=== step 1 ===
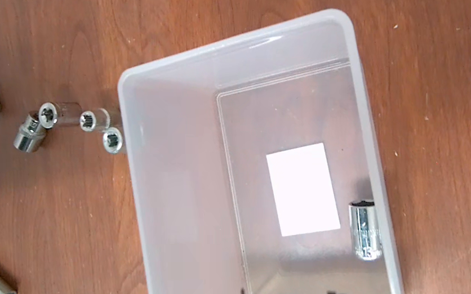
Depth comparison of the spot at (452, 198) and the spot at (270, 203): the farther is the spot at (270, 203).
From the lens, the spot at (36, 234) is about 31.8 cm away.
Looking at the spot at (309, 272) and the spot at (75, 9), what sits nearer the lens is the spot at (309, 272).
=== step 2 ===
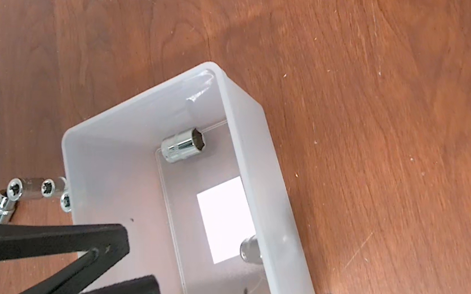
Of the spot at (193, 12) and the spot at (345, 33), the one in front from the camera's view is the spot at (345, 33).
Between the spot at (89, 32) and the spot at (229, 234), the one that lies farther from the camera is the spot at (89, 32).
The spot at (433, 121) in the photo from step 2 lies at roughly 21.4 cm from the camera.
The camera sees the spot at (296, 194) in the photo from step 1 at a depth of 22.0 cm.
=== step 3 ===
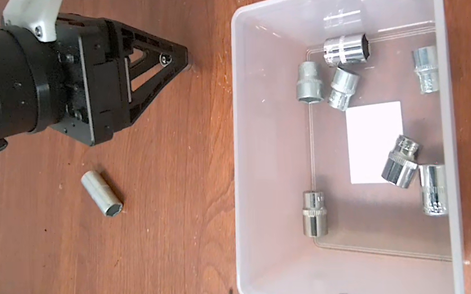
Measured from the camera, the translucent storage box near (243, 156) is 20.8 cm away.
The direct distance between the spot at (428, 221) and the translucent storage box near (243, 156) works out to 11.2 cm.
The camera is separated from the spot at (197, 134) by 32.3 cm.
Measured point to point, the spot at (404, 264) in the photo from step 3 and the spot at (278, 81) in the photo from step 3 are 12.5 cm apart.
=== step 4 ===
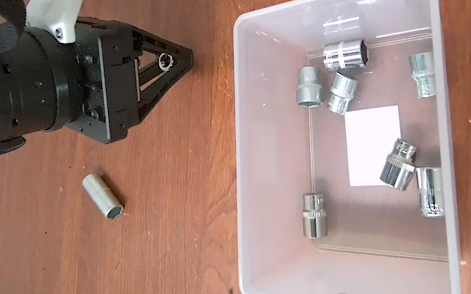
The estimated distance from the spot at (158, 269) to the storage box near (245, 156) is 18.4 cm.
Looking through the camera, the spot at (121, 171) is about 39.0 cm away.
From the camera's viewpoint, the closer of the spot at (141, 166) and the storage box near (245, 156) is the storage box near (245, 156).
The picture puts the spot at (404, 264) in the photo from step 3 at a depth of 21.2 cm.
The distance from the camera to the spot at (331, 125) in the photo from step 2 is 24.1 cm.
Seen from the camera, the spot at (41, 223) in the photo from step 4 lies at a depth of 47.7 cm.
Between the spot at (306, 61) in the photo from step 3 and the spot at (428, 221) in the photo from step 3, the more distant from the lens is the spot at (306, 61) in the photo from step 3.
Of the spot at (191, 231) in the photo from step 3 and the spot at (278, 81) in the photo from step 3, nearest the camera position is the spot at (278, 81) in the photo from step 3.
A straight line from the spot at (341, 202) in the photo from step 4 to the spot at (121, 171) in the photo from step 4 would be 22.7 cm long.
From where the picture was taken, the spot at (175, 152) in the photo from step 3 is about 33.8 cm away.
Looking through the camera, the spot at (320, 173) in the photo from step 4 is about 25.6 cm away.
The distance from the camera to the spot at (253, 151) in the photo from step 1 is 22.9 cm.
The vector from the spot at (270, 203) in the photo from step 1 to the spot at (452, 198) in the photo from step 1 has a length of 10.0 cm.
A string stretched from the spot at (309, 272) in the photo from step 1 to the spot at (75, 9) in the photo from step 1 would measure 23.2 cm.
